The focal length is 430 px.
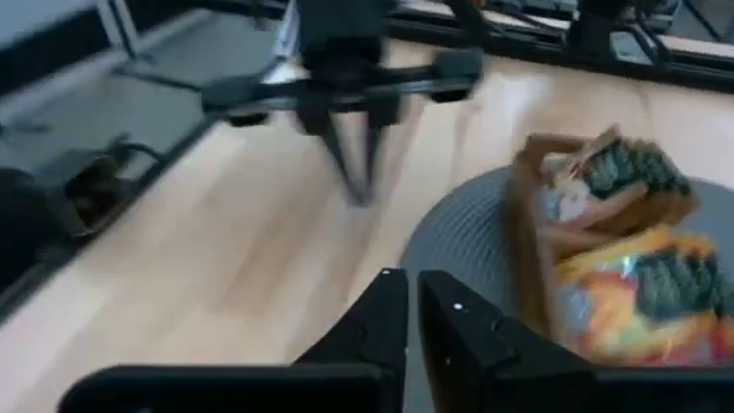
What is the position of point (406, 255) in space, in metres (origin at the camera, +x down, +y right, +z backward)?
(0.034, 0.027, -0.296)

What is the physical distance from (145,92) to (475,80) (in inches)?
82.82

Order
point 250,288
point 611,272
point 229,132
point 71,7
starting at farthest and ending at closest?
1. point 71,7
2. point 229,132
3. point 250,288
4. point 611,272

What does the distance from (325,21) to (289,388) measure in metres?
0.254

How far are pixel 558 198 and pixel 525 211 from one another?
0.072 feet

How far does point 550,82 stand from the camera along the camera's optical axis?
503 mm

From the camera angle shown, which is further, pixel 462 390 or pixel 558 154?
pixel 558 154

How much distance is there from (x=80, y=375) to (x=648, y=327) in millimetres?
287

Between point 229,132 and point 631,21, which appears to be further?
point 631,21

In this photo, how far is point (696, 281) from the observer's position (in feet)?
0.669

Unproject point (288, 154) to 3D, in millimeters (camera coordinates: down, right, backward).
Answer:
(-45, -69, -378)

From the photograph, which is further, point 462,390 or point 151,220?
point 151,220

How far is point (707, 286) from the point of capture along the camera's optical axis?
200 millimetres

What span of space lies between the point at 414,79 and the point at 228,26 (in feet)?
8.984

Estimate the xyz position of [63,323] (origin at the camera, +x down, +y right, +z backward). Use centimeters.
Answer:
(6.8, -17.6, -24.8)

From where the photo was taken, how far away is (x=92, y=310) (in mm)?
256

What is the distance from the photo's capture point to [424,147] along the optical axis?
397mm

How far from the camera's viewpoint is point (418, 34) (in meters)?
0.571

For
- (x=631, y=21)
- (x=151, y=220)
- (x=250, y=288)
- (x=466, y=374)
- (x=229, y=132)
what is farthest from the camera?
(x=631, y=21)

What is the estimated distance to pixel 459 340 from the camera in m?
0.072

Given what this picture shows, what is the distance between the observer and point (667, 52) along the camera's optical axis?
0.511 meters

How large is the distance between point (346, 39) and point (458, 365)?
222mm

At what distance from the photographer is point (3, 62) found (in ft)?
5.812
